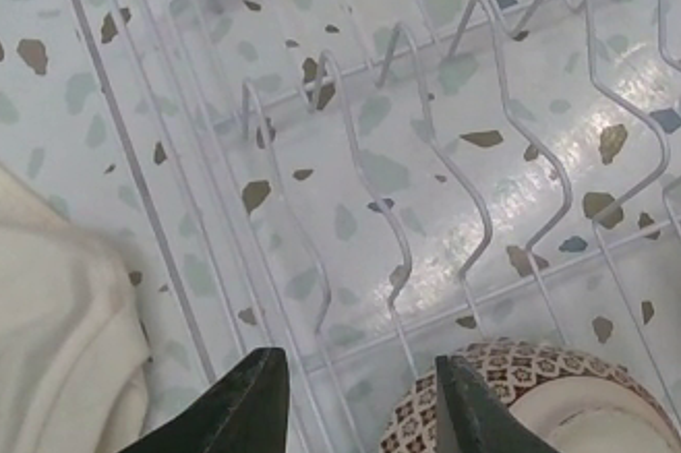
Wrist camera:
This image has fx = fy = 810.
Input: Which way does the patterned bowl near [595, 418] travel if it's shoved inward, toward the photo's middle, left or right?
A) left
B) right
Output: A) left
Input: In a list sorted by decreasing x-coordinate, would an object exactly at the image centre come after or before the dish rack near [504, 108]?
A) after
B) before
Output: A) after
